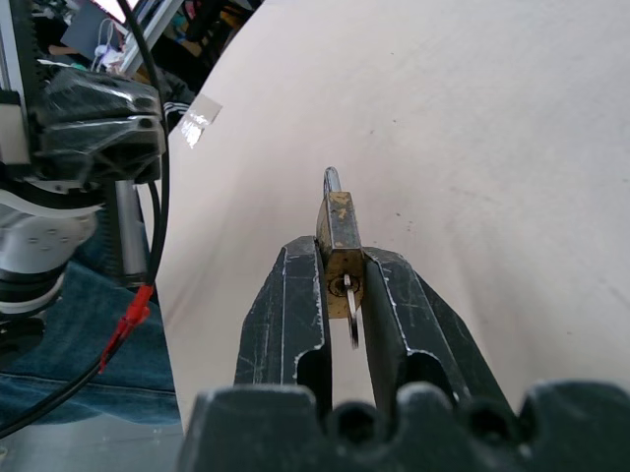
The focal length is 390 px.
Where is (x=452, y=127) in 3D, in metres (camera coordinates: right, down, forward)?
(0.071, -0.054, 0.194)

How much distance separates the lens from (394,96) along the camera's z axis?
0.238 metres

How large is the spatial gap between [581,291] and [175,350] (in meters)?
0.246

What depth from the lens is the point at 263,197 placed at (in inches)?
11.40

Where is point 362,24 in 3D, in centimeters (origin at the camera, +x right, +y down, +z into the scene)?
(4.2, -16.9, 31.1)

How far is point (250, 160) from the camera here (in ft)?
1.098

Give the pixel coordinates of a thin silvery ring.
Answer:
(352, 312)

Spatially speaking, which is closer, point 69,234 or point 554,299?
point 554,299

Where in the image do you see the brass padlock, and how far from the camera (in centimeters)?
(341, 237), 9.1 centimeters

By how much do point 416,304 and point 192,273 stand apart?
265 mm

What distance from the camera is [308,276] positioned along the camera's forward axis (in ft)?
0.251

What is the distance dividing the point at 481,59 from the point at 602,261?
12.6 cm

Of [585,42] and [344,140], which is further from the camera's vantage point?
[344,140]

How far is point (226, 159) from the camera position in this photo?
375 millimetres

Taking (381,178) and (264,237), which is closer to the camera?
(381,178)

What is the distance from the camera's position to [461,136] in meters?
0.187

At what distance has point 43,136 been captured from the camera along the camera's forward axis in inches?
5.11

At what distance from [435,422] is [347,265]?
1.61 inches

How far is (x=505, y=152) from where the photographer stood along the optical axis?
16.7 cm
